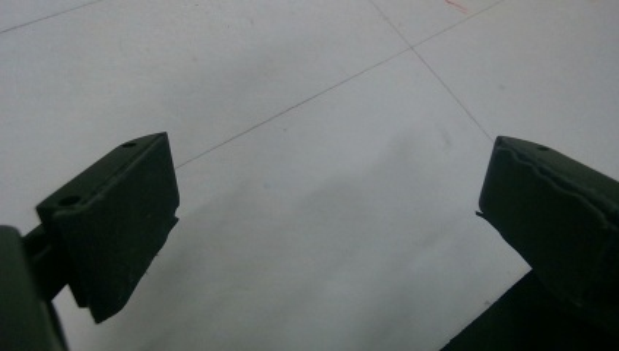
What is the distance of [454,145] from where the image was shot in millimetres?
142

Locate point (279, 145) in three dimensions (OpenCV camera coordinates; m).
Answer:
(-0.013, -0.013, 0.133)

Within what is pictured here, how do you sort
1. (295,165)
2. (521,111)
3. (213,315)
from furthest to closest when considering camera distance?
1. (521,111)
2. (295,165)
3. (213,315)

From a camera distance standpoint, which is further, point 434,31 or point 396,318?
point 434,31

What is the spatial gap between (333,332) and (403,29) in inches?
5.64

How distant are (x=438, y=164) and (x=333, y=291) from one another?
7.0 cm

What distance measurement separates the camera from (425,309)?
0.117 m

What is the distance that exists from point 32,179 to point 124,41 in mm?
69

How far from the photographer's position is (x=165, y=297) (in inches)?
4.34

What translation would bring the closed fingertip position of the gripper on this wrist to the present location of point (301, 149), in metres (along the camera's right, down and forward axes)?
(-0.008, -0.006, 0.026)

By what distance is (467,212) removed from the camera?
0.131 meters

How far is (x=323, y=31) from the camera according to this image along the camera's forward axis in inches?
6.08

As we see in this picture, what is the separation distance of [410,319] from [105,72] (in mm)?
160

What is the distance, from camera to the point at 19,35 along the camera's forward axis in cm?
13.6

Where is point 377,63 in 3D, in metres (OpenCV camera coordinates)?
(0.032, -0.054, 0.151)

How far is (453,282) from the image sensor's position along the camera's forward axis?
121 millimetres

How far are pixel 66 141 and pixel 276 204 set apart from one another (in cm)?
8.7

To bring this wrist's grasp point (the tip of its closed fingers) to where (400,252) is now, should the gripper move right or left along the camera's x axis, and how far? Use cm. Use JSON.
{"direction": "right", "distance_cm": 3.1}

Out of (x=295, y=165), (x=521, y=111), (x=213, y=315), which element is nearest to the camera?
(x=213, y=315)

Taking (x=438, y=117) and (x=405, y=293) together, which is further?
(x=438, y=117)

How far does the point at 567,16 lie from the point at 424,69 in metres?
0.098

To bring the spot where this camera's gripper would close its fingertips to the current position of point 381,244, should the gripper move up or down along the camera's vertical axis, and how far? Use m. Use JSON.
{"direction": "down", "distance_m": 0.032}

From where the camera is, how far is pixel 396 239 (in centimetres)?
12.5

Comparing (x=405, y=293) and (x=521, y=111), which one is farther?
(x=521, y=111)

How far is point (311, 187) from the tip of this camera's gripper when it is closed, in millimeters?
23

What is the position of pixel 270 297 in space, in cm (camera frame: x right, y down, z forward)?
(-1.4, 4.3, 11.3)

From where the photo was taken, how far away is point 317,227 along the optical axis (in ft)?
0.405
